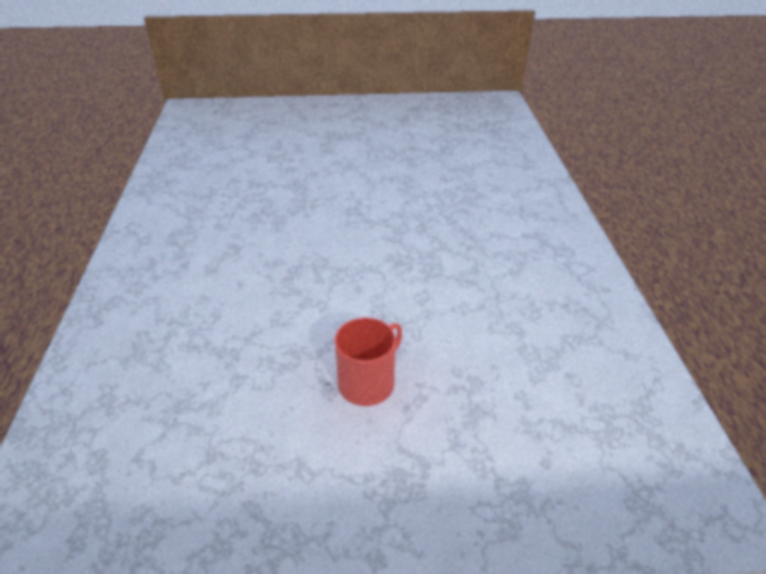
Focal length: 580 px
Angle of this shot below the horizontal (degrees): 42
